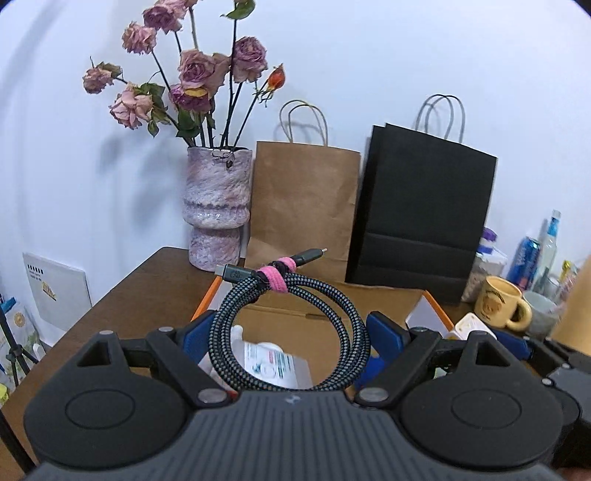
Query: How far away from the viewer does the spot at (253, 255) sit?
a) 111.0 cm b) 218.7 cm c) 56.3 cm
Result: c) 56.3 cm
Query: What is the depth value of the spot at (357, 335)?
a) 8.3 cm b) 13.7 cm
Result: b) 13.7 cm
Query: distance camera the spot at (438, 152)
a) 21.1 cm b) 88.4 cm c) 10.3 cm d) 43.1 cm
Result: d) 43.1 cm
Query: Guess how far the spot at (260, 251) is from the lens.
a) 121.9 cm b) 82.7 cm c) 38.1 cm d) 56.1 cm
Result: d) 56.1 cm
Query: What depth would a depth sensor at the camera report for the spot at (226, 98)?
a) 79.9 cm b) 124.7 cm c) 32.8 cm d) 51.2 cm
Result: d) 51.2 cm
Query: depth of the spot at (91, 169)
a) 58.4 cm b) 32.8 cm
Result: a) 58.4 cm
Query: what is distance of the spot at (358, 91) to the camera
a) 26.0 cm b) 49.6 cm
Result: b) 49.6 cm
